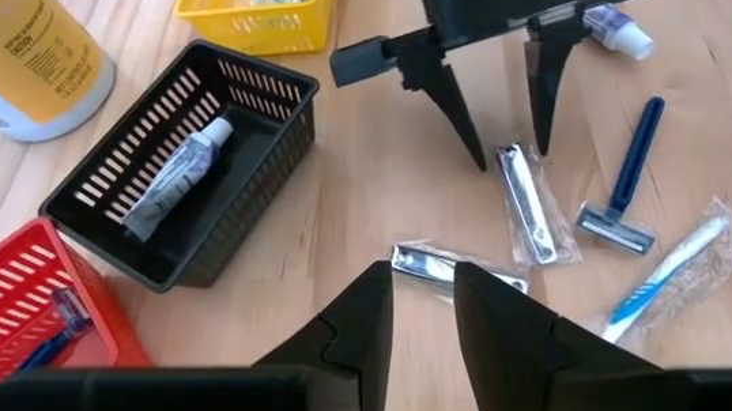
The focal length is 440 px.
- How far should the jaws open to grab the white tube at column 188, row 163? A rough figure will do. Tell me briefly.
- I'd say 0.02m.
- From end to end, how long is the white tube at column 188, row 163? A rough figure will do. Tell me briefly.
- I'd say 0.10m.
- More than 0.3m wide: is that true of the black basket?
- No
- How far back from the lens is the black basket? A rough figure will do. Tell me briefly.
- That's 0.33m.
